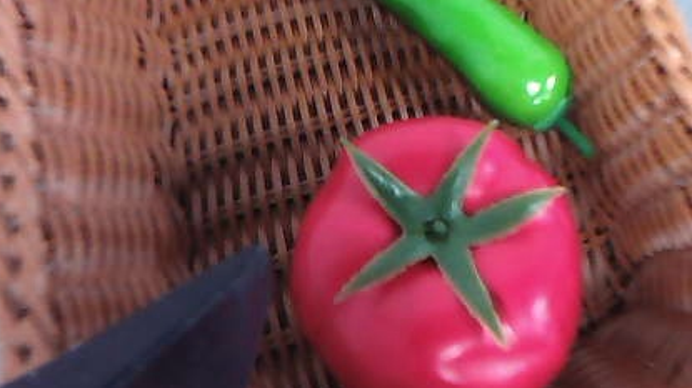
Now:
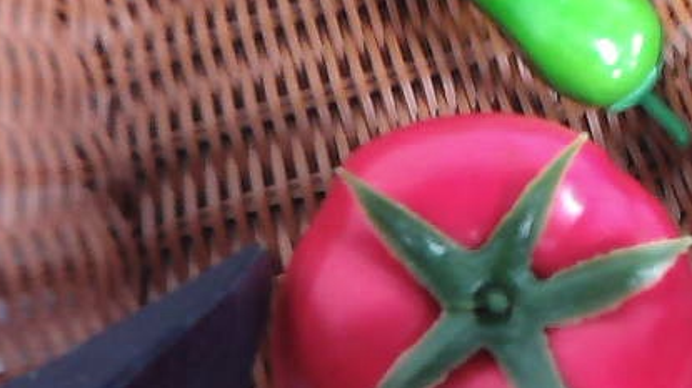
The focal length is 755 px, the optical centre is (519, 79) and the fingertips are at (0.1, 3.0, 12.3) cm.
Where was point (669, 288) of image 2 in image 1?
[552, 226]
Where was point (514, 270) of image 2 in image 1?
[450, 209]
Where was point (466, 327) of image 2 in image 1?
[418, 241]
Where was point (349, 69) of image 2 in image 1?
[347, 102]
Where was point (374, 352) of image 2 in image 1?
[360, 254]
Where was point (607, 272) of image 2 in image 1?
[509, 208]
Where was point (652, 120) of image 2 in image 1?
[566, 139]
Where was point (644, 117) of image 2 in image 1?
[562, 137]
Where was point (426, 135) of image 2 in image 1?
[398, 127]
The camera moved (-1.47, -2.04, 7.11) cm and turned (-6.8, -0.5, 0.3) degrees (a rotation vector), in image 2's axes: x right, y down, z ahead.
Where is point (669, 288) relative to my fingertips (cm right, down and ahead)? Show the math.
Match in image 1: (552, 226)
Lens distortion: small
Without the rotation = (552, 226) rotated by (6.8, 0.5, -0.3) degrees = (559, 135)
Shift in y = 135 − 288 = -153 px
Pixels from centre = 135 − 79 = 56 px
Depth = (focal length × move down − pixels from centre × move ahead) ÷ shift = (755 × (-2.04) − 56 × 7.11) ÷ (-153) = (-1540.2 − 398.16) ÷ (-153) = -1938.36 ÷ (-153) = 12.7 cm
Right of the camera = (x − centre x) × depth ÷ focal length = (669 − 519) × 12.7 ÷ 755 = 2.5 cm
Down from the camera = (y − centre y) × depth ÷ focal length = (288 − 79) × 12.7 ÷ 755 = 3.5 cm
From the fingertips = (right, down, depth) − fingertips = (2.5, 3.5, 12.7) − (0.1, 3.0, 12.3) = (2.4, 0.5, 0.4) cm
Between the fingers? maybe
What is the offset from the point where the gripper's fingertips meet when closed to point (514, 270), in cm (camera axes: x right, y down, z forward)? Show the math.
Match in image 1: (450, 209)
Lens distortion: small
Without the rotation = (450, 209) rotated by (6.8, 0.5, -0.3) degrees = (458, 118)
Shift in y = 118 − 270 = -152 px
Pixels from centre = 118 − 79 = 39 px
Depth = (focal length × move down − pixels from centre × move ahead) ÷ shift = (755 × (-2.04) − 39 × 7.11) ÷ (-152) = (-1540.2 − 277.29) ÷ (-152) = -1817.49 ÷ (-152) = 12.0 cm
Right of the camera = (x − centre x) × depth ÷ focal length = (514 − 519) × 12.0 ÷ 755 = -0.1 cm
Down from the camera = (y − centre y) × depth ÷ focal length = (270 − 79) × 12.0 ÷ 755 = 3.0 cm
From the fingertips = (right, down, depth) − fingertips = (-0.1, 3.0, 12.0) − (0.1, 3.0, 12.3) = (-0.2, 0.0, -0.3) cm
Between the fingers? yes
